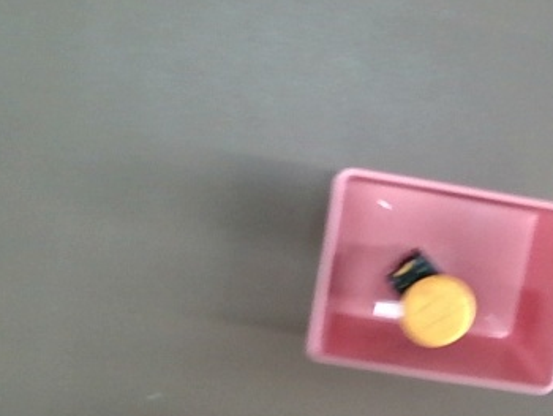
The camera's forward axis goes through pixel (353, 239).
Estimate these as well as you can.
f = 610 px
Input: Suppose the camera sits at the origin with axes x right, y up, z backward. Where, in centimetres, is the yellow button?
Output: (4.6, -3.5, -32.9)
